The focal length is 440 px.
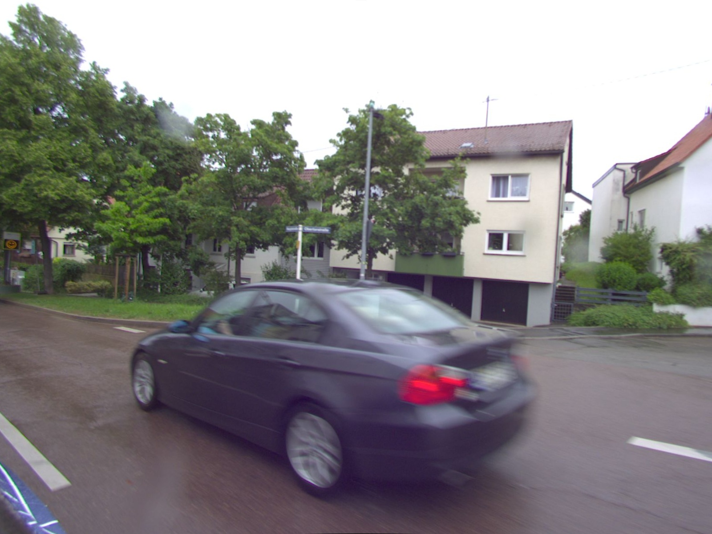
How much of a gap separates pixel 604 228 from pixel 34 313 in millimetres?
31586

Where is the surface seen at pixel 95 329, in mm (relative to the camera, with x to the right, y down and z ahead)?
(-6364, 1502, 11008)

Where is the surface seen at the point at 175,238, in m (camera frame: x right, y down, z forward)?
(-9.97, -1.52, 24.72)

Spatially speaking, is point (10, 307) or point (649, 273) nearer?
point (10, 307)

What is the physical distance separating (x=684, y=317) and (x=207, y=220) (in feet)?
72.1

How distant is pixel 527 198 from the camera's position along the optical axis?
21.6 meters

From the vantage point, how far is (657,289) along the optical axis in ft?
65.3

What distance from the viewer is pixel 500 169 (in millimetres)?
22135

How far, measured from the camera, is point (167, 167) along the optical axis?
23.7 meters

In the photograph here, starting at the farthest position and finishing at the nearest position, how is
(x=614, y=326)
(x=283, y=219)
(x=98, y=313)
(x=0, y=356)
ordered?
(x=614, y=326)
(x=283, y=219)
(x=98, y=313)
(x=0, y=356)

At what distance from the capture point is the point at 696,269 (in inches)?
791

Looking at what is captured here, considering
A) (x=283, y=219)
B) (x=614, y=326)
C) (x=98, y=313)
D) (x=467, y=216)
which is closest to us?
(x=98, y=313)

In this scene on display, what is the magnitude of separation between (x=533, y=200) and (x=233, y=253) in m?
16.0

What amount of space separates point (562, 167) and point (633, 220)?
10219 millimetres

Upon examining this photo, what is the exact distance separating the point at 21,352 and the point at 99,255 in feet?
110

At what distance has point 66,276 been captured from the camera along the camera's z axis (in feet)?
109

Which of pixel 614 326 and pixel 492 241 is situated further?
pixel 614 326

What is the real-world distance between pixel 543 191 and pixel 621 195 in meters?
10.5

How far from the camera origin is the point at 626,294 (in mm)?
20459

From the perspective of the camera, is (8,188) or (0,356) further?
(8,188)

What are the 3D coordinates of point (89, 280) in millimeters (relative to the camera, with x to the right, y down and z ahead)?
(-21904, 1081, 36903)

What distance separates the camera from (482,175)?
2251 cm

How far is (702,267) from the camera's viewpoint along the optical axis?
18.7m
